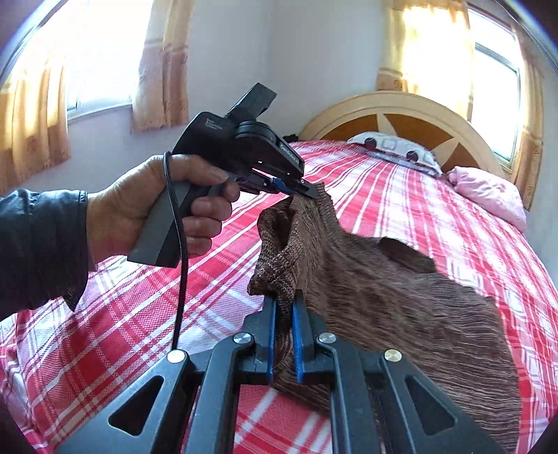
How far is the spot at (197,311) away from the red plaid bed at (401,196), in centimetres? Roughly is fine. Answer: 66 cm.
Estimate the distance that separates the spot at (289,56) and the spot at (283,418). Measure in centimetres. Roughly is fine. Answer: 224 cm.
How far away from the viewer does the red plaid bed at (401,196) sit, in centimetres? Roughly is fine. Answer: 60 cm.
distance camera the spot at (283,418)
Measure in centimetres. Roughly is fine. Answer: 12 cm.
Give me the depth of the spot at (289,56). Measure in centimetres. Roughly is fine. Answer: 143 cm.
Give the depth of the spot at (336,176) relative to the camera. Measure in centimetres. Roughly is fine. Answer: 68 cm.
